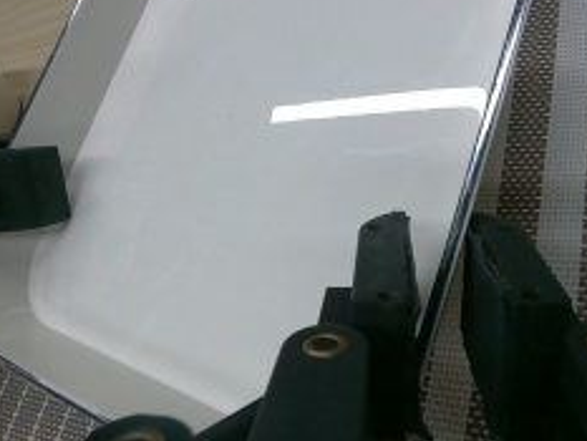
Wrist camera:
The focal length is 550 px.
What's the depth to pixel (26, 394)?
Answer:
The depth is 8 inches.
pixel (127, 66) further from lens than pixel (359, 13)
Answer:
yes
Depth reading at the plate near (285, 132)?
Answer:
Looks like 6 inches.
